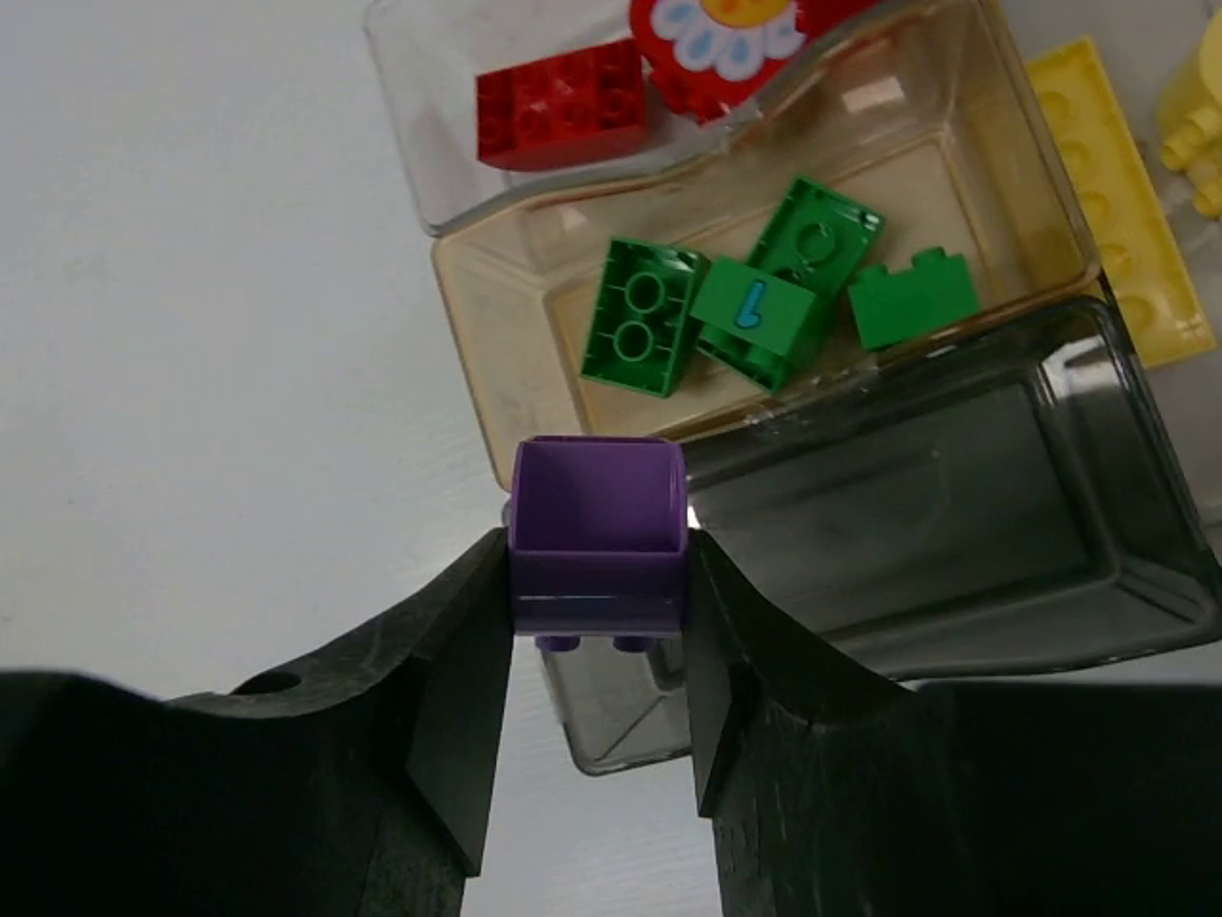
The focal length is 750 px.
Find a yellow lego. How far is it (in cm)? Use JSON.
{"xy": [1165, 316], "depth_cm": 20.3}
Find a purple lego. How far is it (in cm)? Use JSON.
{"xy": [596, 505], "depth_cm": 14.0}
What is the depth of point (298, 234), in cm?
32.1
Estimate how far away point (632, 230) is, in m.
0.247
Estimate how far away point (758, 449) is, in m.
0.248
